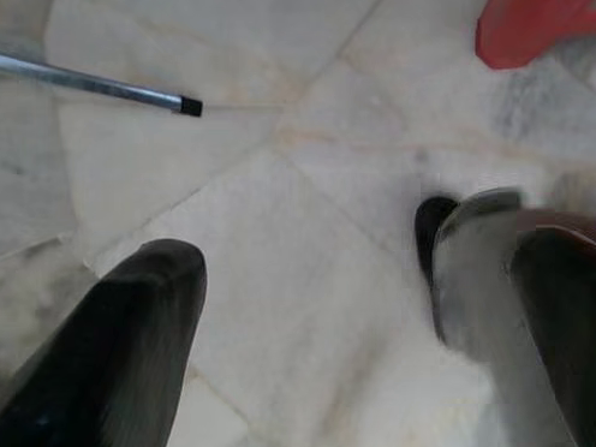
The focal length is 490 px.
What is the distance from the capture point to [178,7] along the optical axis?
661 millimetres

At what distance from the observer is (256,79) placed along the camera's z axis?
2.124 ft

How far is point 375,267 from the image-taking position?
63.7 cm

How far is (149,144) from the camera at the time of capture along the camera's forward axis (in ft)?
2.240

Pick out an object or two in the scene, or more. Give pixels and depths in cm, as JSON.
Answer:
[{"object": "marble floor", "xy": [299, 184], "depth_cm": 64.8}, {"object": "metal rod", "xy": [61, 78], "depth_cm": 53.6}]

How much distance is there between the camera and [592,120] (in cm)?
57.8

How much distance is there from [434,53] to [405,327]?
353 millimetres

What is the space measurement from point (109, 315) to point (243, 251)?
606mm

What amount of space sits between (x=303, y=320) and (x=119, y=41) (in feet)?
1.491

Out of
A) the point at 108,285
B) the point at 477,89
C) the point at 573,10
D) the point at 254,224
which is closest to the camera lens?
the point at 108,285

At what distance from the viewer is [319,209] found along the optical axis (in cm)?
64.6

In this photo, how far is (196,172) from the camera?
2.209 ft

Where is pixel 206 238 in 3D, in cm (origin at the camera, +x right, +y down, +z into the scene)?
(-12.5, 2.1, 67.9)

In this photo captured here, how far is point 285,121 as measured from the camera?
0.645 meters

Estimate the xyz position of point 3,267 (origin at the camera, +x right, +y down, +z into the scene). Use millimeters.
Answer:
(-437, 65, 751)

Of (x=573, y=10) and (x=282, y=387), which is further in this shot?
(x=282, y=387)

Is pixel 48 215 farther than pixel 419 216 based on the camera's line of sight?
Yes

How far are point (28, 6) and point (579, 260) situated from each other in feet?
2.684
